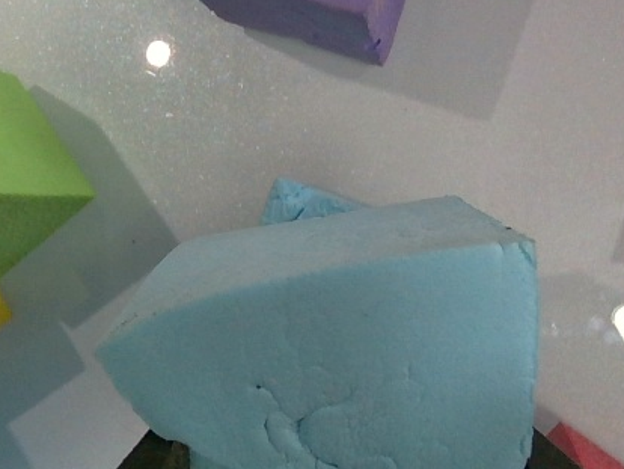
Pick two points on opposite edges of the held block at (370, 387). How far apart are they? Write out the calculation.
True size ≈ 5.8 cm
Opposite edges: (98, 352), (533, 409)
Size in the image = √((533 - 98)² + (409 - 352)²) = 439 px
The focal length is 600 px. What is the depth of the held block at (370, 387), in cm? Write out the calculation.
Distance from the camera = focal length · true size / size in the image = 600 · 5.8 / 439 = 7.9 cm
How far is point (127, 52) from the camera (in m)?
0.228
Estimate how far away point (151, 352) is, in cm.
8.0
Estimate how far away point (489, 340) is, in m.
0.075
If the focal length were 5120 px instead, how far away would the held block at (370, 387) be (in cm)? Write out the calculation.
Distance from the camera = focal length · true size / size in the image = 5120 · 5.8 / 439 = 67.6 cm
